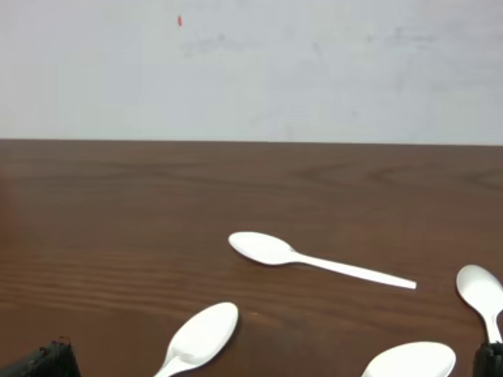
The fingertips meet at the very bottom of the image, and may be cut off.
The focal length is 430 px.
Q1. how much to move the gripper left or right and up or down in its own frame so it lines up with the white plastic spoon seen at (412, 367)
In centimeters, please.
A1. 9.2 centimeters to the right and 13.7 centimeters down

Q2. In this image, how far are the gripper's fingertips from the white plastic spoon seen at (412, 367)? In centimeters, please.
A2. 21.2 centimeters

